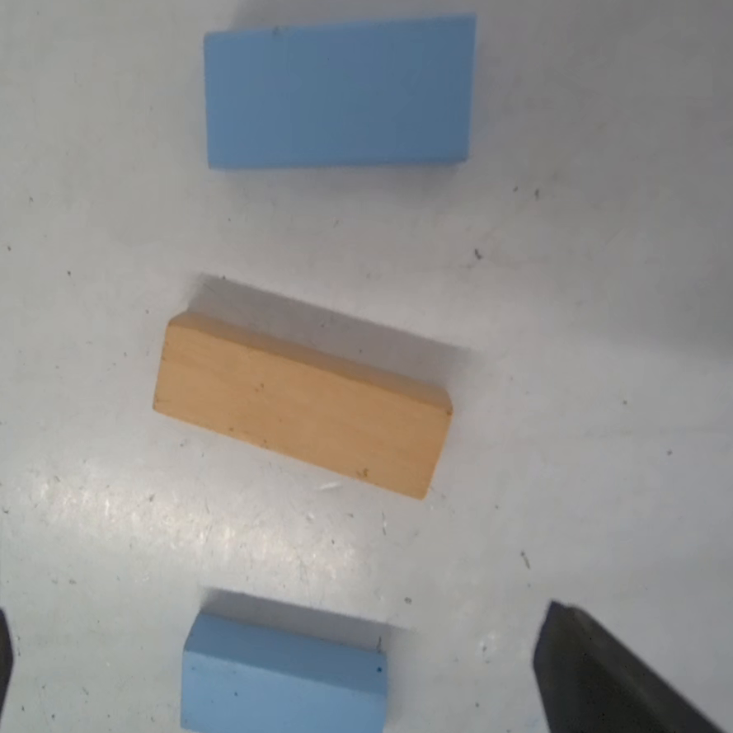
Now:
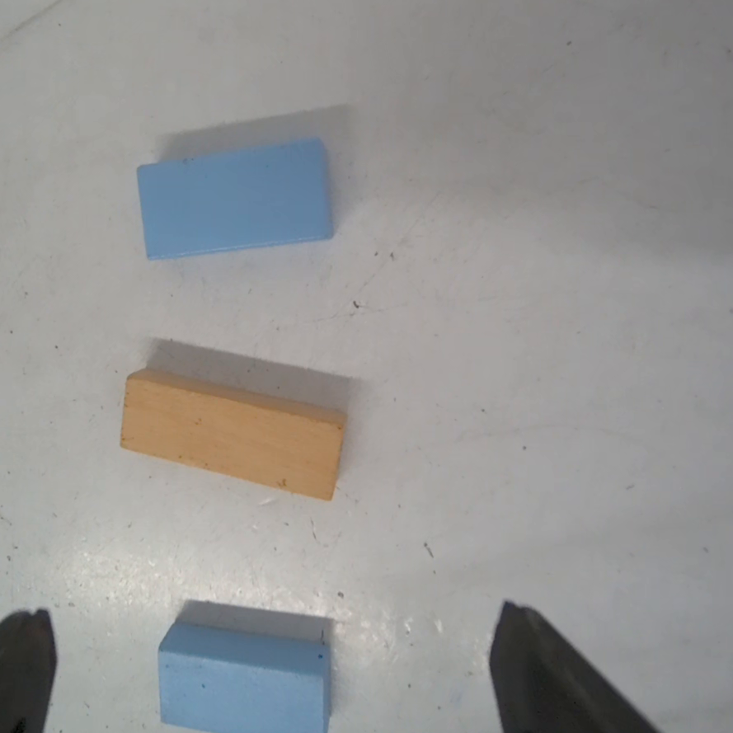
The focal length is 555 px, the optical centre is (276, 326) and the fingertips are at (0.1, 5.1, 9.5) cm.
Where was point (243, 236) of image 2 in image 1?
[350, 147]
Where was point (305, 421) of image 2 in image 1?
[403, 401]
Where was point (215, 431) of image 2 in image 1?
[282, 401]
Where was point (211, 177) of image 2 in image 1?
[310, 60]
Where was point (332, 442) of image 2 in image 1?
[435, 429]
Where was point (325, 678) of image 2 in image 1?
[381, 693]
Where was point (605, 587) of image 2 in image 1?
out of view
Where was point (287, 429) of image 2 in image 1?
[377, 408]
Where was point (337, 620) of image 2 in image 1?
[400, 628]
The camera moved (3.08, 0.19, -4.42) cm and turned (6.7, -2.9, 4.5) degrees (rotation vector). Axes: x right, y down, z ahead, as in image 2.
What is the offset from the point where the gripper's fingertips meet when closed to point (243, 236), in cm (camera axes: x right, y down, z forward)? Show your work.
Same point in image 1: (350, 147)
Lens distortion: small
Corrected for the turn = (350, 147) rotated by (-6.7, 2.9, -4.5) degrees = (365, 209)
Disparity in x = 365 − 243 = 122 px
Pixels from centre = 365 − 276 = 89 px
Depth = (focal length × move right − pixels from centre × move ahead) / disparity = (555 × 3.08 − 89 × (-4.42)) / 122 = (1709.4 − (-393.38)) / 122 = 2102.78 / 122 = 17.2 cm
Right of the camera ≈ -1.0 cm
Down from the camera ≈ -2.6 cm
Offset = (right, down, depth) − fingertips = (-1.0, -2.6, 17.2) − (0.1, 5.1, 9.5) = (-1.1, -7.7, 7.7) cm
Between the fingers? no
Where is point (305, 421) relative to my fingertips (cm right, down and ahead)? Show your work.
Same point in image 1: (403, 401)
Lens distortion: small
Corrected for the turn = (403, 401) rotated by (-6.7, 2.9, -4.5) degrees = (444, 458)
Disparity in x = 444 − 305 = 139 px
Pixels from centre = 444 − 276 = 168 px
Depth = (focal length × move right − pixels from centre × move ahead) / disparity = (555 × 3.08 − 168 × (-4.42)) / 139 = (1709.4 − (-742.56)) / 139 = 2451.96 / 139 = 17.6 cm
Right of the camera ≈ 0.9 cm
Down from the camera ≈ 2.8 cm
Offset = (right, down, depth) − fingertips = (0.9, 2.8, 17.6) − (0.1, 5.1, 9.5) = (0.8, -2.3, 8.1) cm
Between the fingers? no
